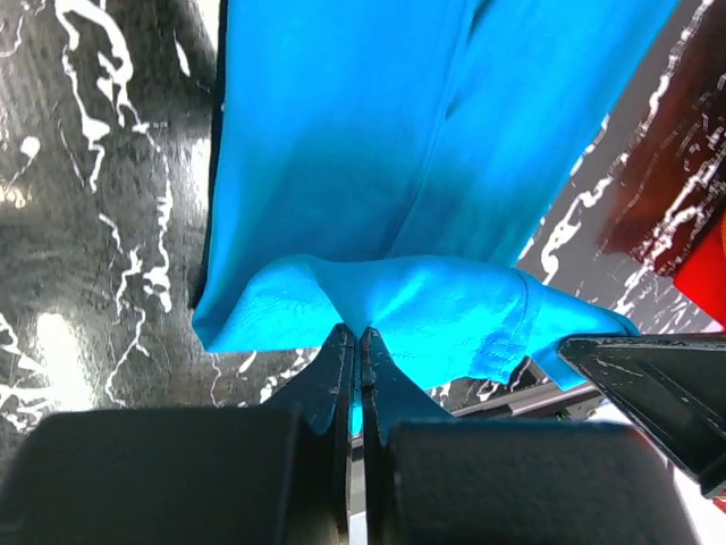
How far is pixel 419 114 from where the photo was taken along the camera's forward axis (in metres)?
0.195

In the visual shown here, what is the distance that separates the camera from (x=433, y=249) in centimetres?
24.7

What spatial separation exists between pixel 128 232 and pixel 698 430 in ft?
0.878

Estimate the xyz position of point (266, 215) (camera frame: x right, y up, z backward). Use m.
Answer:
(-0.044, 0.027, -0.196)

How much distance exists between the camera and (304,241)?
0.210 metres

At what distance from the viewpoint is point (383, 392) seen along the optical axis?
0.285ft

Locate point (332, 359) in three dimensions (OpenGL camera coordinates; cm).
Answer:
(-0.8, -2.0, -10.7)

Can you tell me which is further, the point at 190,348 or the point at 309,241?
the point at 190,348

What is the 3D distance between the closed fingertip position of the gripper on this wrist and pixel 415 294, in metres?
0.027

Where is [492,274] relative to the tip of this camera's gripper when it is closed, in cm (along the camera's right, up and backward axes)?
(5.4, 2.0, -3.2)

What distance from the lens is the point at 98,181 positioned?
164 millimetres

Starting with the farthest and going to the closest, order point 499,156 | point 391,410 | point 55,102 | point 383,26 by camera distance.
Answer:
point 499,156
point 383,26
point 55,102
point 391,410

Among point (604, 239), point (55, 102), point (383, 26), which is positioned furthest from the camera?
point (604, 239)

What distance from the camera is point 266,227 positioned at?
20.0 centimetres

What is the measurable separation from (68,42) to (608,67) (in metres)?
0.231

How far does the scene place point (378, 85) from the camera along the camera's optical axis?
18.0cm

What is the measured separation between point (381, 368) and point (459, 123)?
0.149 meters

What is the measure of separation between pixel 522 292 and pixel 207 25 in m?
0.156

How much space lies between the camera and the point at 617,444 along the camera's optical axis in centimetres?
3.2

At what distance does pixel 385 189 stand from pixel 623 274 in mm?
286

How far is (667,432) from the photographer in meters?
0.211

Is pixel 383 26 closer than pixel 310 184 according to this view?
Yes

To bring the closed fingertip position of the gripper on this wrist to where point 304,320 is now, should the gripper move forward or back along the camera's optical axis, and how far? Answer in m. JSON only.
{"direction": "forward", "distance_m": 0.031}

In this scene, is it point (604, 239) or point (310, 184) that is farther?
point (604, 239)

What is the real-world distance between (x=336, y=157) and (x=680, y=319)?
524mm

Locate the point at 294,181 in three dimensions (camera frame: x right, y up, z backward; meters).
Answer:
(-0.031, 0.042, -0.192)

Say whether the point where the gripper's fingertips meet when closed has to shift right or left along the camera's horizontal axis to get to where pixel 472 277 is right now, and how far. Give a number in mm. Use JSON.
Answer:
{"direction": "right", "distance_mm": 45}
